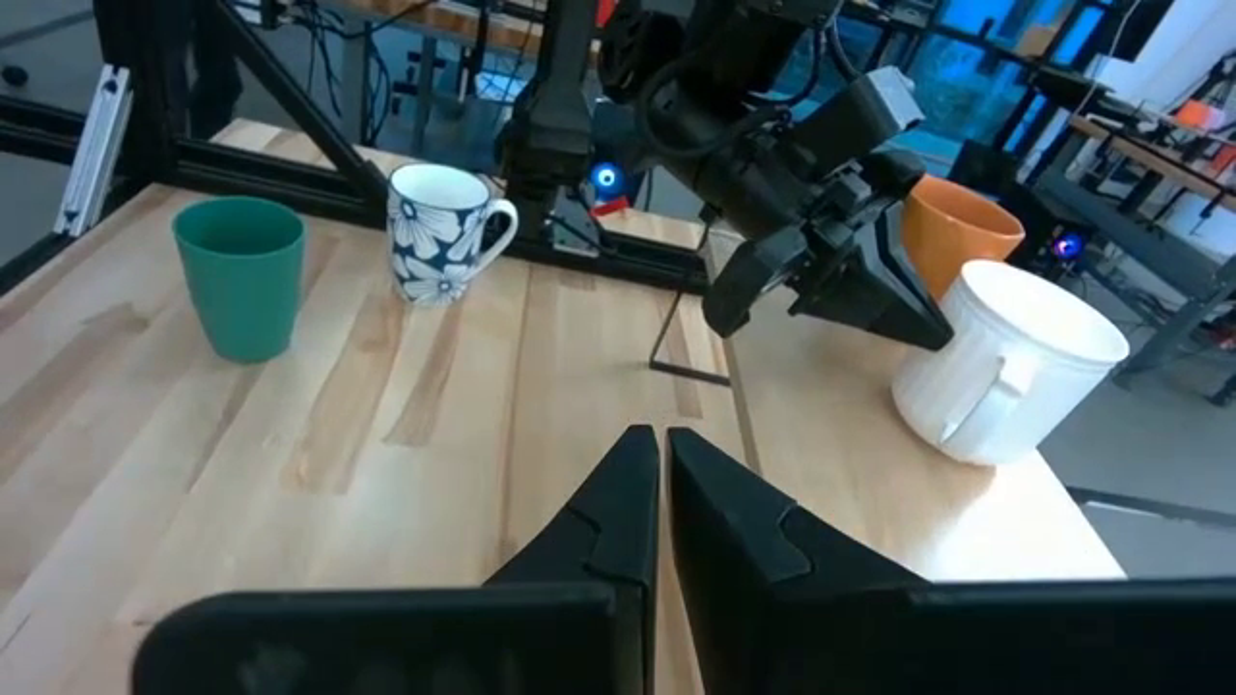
Q: Which half of the photo could be discarded by mistake without losing the orange mug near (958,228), left or right?
A: left
Q: If the orange mug were pushed to the right in the image, would it end up nearer the photo's centre?
A: no
